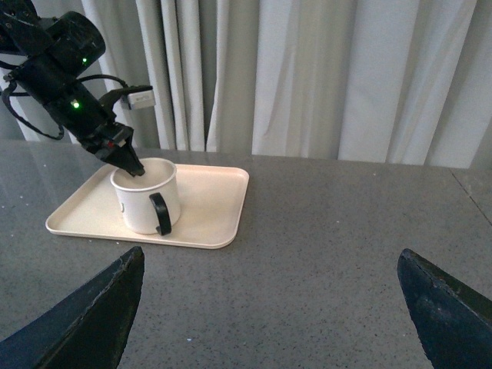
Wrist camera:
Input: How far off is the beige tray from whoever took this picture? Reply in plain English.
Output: 56 cm from the camera.
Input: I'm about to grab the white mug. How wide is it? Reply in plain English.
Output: I'd say 8 cm.
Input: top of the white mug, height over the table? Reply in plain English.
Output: Its top is 9 cm up.
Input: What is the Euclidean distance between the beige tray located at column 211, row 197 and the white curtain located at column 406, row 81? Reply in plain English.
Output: That's roughly 41 cm.
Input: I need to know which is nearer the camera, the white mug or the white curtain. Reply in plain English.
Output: The white mug sits closer.
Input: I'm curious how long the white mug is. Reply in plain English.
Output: around 12 cm
